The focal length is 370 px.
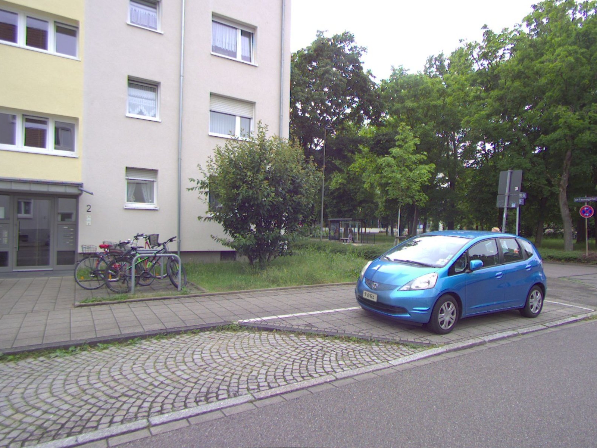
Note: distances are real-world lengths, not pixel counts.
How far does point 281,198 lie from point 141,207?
4.74 meters

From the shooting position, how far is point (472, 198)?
29.5 m

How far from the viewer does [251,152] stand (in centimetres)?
964

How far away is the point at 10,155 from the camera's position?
981 cm

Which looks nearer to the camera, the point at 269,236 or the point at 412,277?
the point at 412,277

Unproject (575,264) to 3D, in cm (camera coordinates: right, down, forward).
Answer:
(1226, 174, 1654)

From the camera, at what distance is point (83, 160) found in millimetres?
10717

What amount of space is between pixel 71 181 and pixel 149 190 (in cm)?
283

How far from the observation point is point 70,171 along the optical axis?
34.6ft

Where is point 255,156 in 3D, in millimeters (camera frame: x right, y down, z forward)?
(-1185, -1758, 10052)

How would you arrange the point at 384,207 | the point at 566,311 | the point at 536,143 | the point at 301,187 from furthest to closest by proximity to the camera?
the point at 384,207
the point at 536,143
the point at 301,187
the point at 566,311

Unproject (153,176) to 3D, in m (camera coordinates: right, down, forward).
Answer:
(-4.75, -1.50, 11.91)

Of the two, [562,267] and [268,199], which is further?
[562,267]

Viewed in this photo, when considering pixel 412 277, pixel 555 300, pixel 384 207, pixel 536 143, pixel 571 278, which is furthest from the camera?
pixel 384 207

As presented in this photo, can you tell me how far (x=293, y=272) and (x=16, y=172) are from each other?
26.3 ft

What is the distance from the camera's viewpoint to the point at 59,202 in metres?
12.1

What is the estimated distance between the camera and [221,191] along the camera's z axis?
31.2ft

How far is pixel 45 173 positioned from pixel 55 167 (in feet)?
0.99

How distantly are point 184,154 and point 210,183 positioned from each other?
3.38 m

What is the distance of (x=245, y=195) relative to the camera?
9673 millimetres

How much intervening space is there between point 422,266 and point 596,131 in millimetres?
18166

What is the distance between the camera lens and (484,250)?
7481 millimetres

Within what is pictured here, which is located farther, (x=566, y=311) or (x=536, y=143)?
(x=536, y=143)
